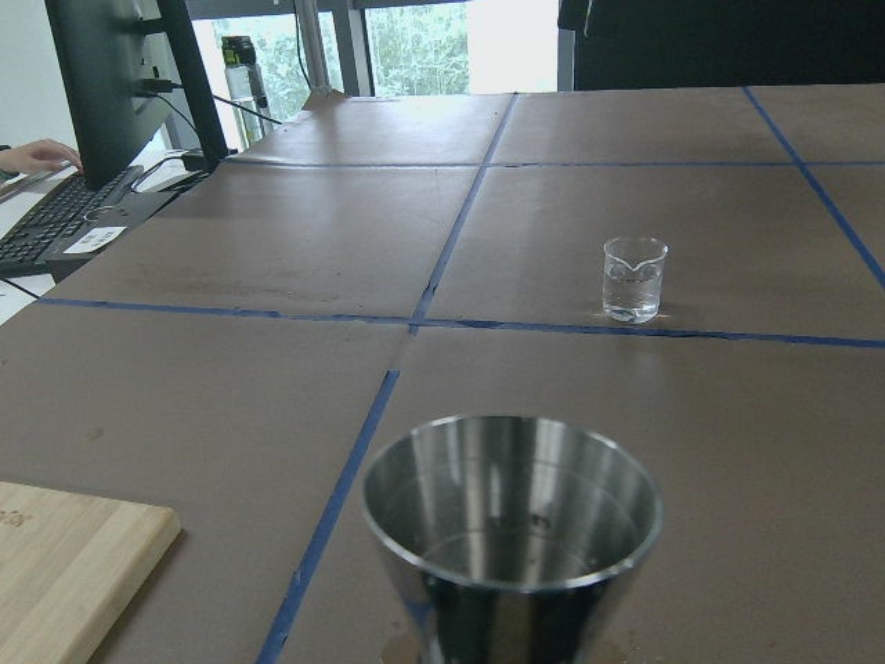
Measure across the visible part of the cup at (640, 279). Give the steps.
Physical span ≈ 4.5 cm
Edge pixels: (605, 278), (661, 280)
Span in the image = sqrt((661 - 605)^2 + (280 - 278)^2) = 56 px
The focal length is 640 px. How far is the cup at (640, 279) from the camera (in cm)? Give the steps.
Distance = focal length * physical span / span in the image = 640 * 4.5 / 56 = 51.4 cm
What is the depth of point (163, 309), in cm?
61.5
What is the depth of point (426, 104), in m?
1.185
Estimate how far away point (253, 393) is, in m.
0.495
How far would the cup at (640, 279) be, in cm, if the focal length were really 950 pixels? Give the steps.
Distance = focal length * physical span / span in the image = 950 * 4.5 / 56 = 76.3 cm
